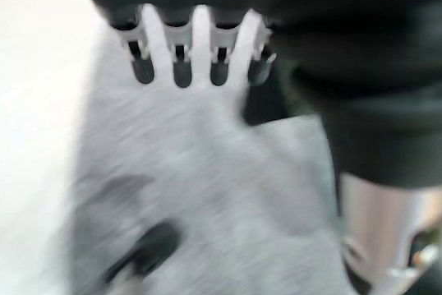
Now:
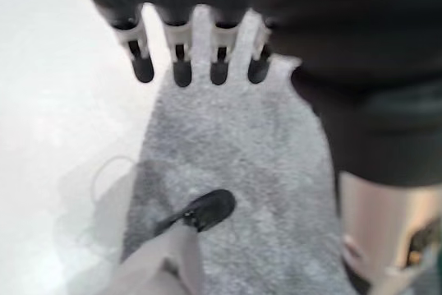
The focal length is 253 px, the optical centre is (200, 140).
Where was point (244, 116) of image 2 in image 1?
[176, 139]
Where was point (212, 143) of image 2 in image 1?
[148, 173]
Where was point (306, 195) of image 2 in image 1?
[250, 205]
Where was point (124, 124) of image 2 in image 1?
[43, 172]
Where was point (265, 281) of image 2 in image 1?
out of view
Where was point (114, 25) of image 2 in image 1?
on the gripper
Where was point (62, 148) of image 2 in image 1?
out of view
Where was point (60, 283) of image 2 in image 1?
out of view
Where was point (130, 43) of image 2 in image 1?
on the gripper
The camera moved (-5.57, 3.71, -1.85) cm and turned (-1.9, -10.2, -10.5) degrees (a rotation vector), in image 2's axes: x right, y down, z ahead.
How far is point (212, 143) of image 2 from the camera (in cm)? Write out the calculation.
Same point in image 1: (148, 173)
Lens distortion: small
Corrected for the turn = (148, 173) rotated by (1.9, 10.2, 10.5) degrees = (189, 158)
Shift in x = 189 - 212 = -23 px
Pixels from centre = 189 - 200 = -11 px
Depth = (focal length * move right - pixels from centre * move ahead) / shift = (253 * (-5.57) - (-11) * (-1.85)) / (-23) = (-1409.21 - 20.35) / (-23) = -1429.56 / (-23) = 62.2 cm
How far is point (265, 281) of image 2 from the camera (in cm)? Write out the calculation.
Same point in image 1: out of view, so can't triangulate
Estimated depth ≈ 57.4 cm
